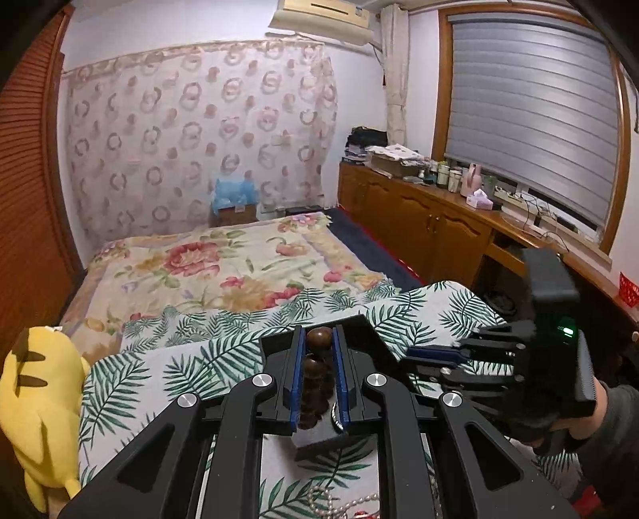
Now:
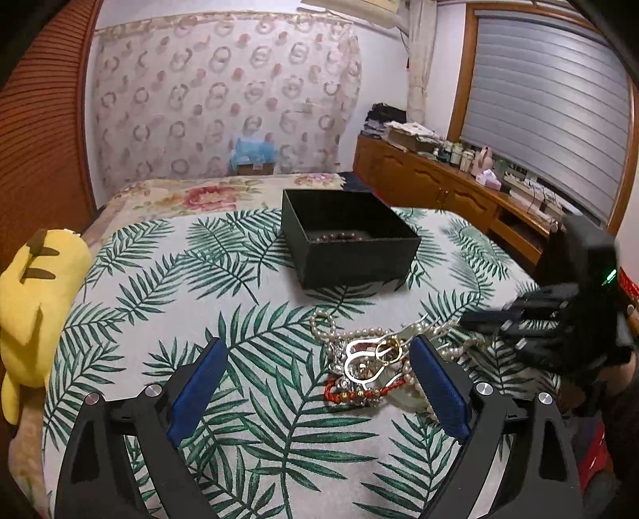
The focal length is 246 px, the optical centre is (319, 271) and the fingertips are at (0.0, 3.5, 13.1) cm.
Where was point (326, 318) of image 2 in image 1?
[322, 491]
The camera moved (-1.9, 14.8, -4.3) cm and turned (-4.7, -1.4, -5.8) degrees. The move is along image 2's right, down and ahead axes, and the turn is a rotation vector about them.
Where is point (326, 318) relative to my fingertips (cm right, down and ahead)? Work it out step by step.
Same point in image 1: (322, 491)
Lens distortion: too large to triangulate
Estimated depth ≈ 22.0 cm
Right of the camera = (x - centre x) × depth / focal length = (326 - 319) × 22.0 / 246 = 0.6 cm
Down from the camera = (y - centre y) × depth / focal length = (318 - 271) × 22.0 / 246 = 4.2 cm
From the fingertips = (right, down, depth) - fingertips = (0.6, 4.2, 22.0) - (0.0, 3.5, 13.1) = (0.6, 0.7, 8.9) cm
Between the fingers? no
